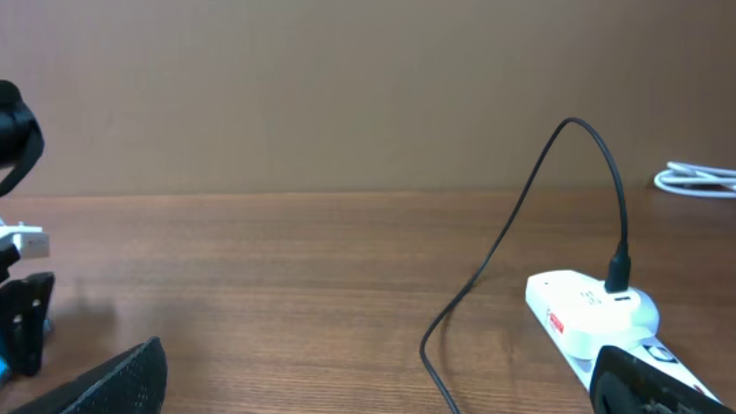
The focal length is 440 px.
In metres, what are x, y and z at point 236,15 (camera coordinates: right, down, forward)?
(-0.164, -0.240, 0.556)

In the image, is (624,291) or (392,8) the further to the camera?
(392,8)

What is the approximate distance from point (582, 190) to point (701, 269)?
7.65 inches

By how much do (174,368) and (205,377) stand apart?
0.103 ft

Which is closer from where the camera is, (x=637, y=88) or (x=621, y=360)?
(x=621, y=360)

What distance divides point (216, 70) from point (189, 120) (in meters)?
0.087

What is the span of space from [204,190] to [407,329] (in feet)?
1.419

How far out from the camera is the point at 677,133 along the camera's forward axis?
1.816ft

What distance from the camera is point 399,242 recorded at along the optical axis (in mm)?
501

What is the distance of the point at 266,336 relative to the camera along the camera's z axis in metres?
0.379

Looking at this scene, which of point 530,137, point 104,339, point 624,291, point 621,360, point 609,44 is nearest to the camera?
point 621,360

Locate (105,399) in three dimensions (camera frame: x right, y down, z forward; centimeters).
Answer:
(-4.5, 3.3, 7.6)

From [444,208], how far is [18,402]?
454mm

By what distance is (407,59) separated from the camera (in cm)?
55.4

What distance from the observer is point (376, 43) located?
0.550m

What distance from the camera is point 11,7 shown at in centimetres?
58.7

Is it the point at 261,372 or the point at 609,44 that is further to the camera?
the point at 609,44

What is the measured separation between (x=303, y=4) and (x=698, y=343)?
1.730ft

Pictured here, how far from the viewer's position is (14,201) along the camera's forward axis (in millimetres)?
703

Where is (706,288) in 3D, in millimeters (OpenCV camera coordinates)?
(305, 74, 387)

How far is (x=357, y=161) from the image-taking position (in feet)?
2.049

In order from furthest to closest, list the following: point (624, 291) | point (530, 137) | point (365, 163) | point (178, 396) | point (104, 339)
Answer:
point (365, 163)
point (530, 137)
point (104, 339)
point (178, 396)
point (624, 291)

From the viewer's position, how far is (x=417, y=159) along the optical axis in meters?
0.612
